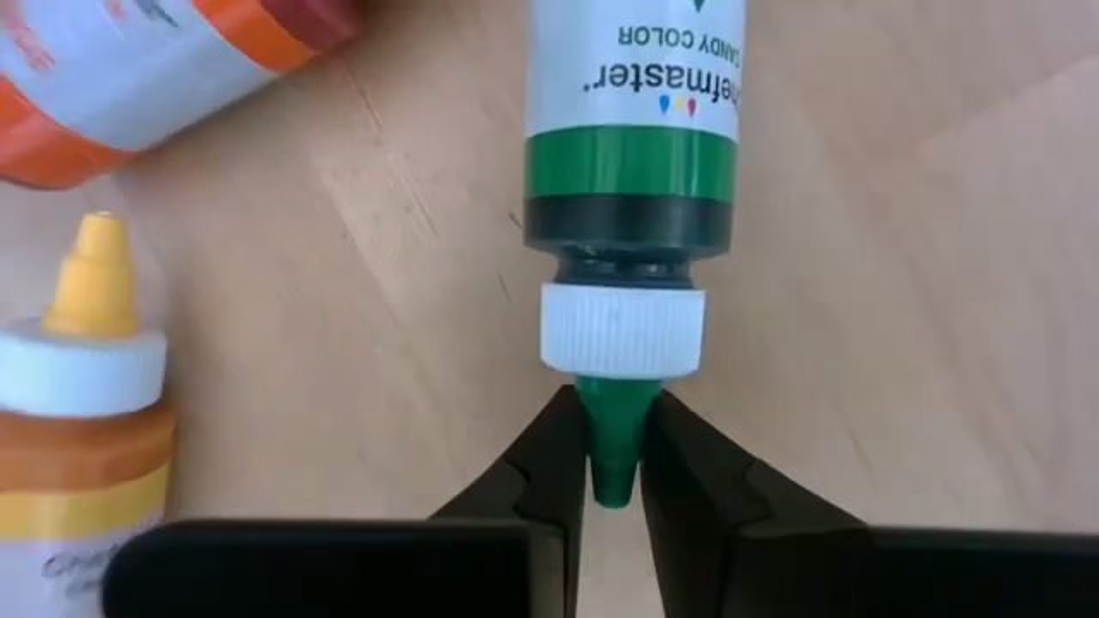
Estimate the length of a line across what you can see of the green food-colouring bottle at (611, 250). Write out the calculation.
True size ≈ 2.9 cm
Opposite edges: (535, 248), (717, 254)
Size in the image = √((717 - 535)² + (254 - 248)²) = 182 px
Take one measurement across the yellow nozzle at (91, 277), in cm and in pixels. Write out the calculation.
True size ≈ 2.6 cm
Opposite edges: (91, 215), (91, 337)
Size in the image = 337 - 215 = 122 px
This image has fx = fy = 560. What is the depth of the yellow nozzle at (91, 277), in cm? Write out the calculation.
Distance = focal length × true size / size in the image = 560 × 2.6 / 122 = 11.9 cm
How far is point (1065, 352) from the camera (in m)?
0.104
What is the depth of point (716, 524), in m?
0.063
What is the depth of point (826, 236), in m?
0.109
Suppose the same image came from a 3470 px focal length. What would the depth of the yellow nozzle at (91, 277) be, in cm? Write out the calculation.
Distance = focal length × true size / size in the image = 3470 × 2.6 / 122 = 74.0 cm
